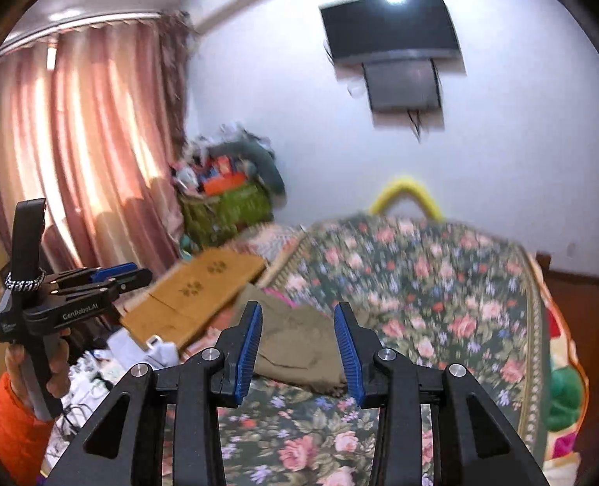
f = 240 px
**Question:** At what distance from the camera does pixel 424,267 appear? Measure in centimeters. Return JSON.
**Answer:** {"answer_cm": 58.7}

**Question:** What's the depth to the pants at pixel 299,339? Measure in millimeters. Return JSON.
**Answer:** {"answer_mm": 415}

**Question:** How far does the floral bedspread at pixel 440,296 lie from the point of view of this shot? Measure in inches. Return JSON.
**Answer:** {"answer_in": 19.7}

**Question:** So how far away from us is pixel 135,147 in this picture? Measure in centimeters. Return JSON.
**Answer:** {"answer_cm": 136.9}

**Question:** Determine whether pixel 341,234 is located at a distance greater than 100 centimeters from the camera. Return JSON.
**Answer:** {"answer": false}

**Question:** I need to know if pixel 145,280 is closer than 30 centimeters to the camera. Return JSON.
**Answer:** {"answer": true}

